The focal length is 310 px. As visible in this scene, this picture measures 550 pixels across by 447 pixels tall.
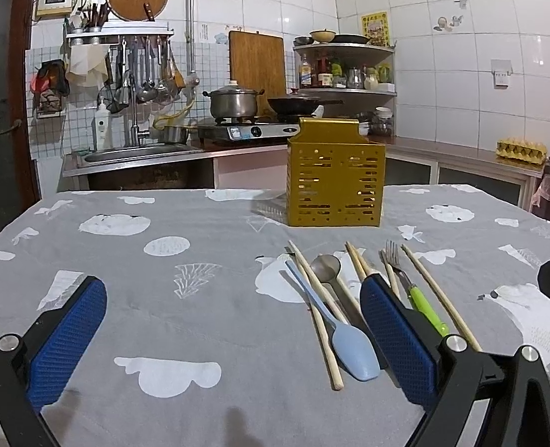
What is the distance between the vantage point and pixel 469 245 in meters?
0.399

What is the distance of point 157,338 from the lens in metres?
0.230

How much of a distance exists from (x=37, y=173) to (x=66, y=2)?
3.077ft

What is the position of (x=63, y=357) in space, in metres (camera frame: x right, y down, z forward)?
(-0.059, 0.041, 0.068)

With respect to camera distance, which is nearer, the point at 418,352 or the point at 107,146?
the point at 418,352

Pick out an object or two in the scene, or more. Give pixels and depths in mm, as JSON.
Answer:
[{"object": "metal spoon", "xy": [325, 268], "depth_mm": 338}, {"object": "pale blue spoon", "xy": [348, 348], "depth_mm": 219}]

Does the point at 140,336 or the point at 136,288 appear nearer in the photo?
the point at 140,336

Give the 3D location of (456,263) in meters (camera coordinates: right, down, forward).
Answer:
(0.241, 0.058, 0.355)

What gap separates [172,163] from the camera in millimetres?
1213

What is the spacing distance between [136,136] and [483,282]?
154.6cm

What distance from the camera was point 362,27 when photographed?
2018 millimetres

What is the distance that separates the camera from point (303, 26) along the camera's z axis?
1983 millimetres

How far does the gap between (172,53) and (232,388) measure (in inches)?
67.80

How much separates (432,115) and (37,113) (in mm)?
2331

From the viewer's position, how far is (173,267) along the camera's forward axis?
0.345 m

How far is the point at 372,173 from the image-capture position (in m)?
0.461

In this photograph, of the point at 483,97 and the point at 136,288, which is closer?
the point at 136,288

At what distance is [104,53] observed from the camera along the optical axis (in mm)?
1164
